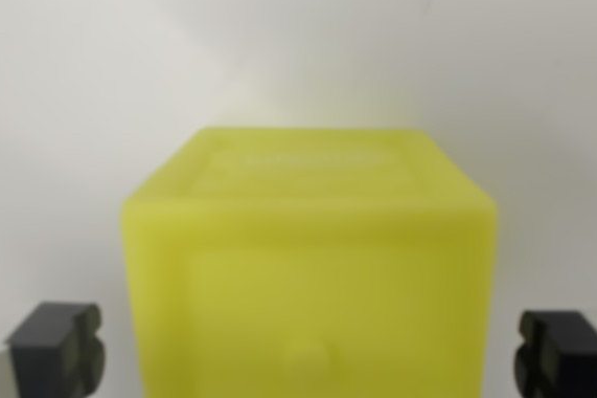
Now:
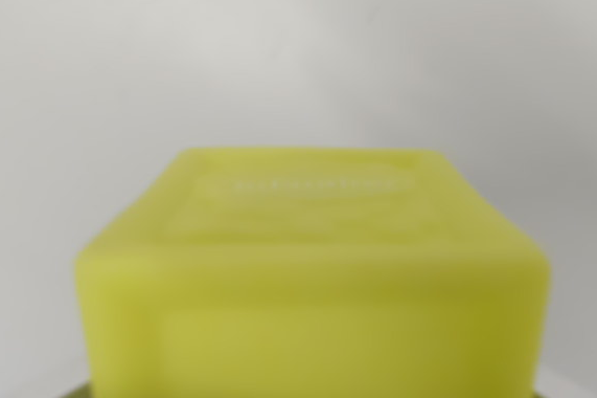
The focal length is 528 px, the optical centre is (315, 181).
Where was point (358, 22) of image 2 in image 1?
[399, 11]
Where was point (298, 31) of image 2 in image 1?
[276, 31]
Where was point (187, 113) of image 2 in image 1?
[61, 192]
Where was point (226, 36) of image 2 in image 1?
[129, 40]
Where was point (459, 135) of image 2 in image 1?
[594, 231]
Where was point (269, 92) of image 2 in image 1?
hidden
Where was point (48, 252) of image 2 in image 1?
out of view
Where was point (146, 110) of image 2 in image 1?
out of view
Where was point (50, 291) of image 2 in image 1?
out of view
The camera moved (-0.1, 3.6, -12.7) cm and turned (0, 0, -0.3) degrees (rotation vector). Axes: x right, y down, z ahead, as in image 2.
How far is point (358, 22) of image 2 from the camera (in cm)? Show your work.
In image 1: (399, 11)
Lens distortion: small
Without the rotation = (399, 11) rotated by (0, 0, 0.3) degrees = (400, 11)
Disparity in x = 400 - 358 = 42 px
Pixels from centre = 400 - 315 = 85 px
Depth = (focal length * move right - pixels from centre * move ahead) / disparity = (528 * (-0.1) - 85 * (-12.7)) / 42 = (-52.8 - (-1079.5)) / 42 = 1026.7 / 42 = 24.4 cm
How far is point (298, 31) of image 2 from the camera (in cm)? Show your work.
In image 1: (276, 31)
Lens distortion: small
Without the rotation = (276, 31) rotated by (0, 0, 0.3) degrees = (277, 31)
Disparity in x = 277 - 298 = -21 px
Pixels from centre = 277 - 315 = -38 px
Depth = (focal length * move right - pixels from centre * move ahead) / disparity = (528 * (-0.1) - (-38) * (-12.7)) / (-21) = (-52.8 - 482.6) / (-21) = -535.4 / (-21) = 25.5 cm
